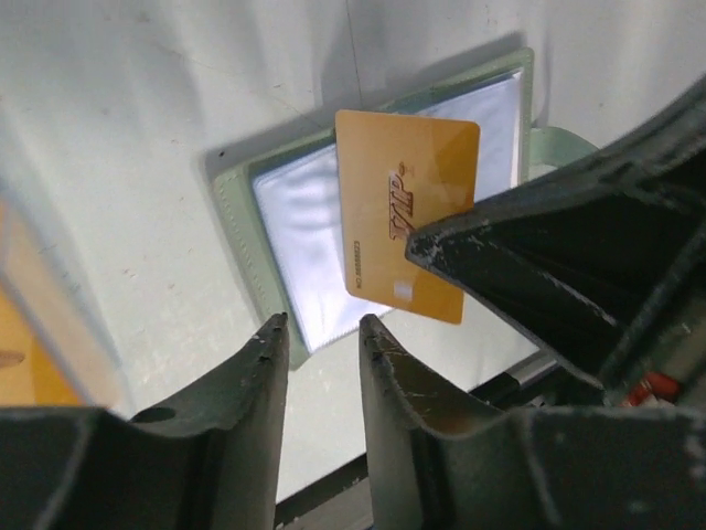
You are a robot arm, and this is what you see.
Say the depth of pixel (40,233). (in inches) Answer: Roughly 5.9 inches
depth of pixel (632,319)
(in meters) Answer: Roughly 0.138 meters
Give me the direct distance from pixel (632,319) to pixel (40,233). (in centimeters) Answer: Roughly 18.4 centimeters
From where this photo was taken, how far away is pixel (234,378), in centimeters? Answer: Roughly 9.2 centimeters
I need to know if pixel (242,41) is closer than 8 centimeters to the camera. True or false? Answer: False
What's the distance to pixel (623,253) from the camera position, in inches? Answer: Roughly 5.4 inches
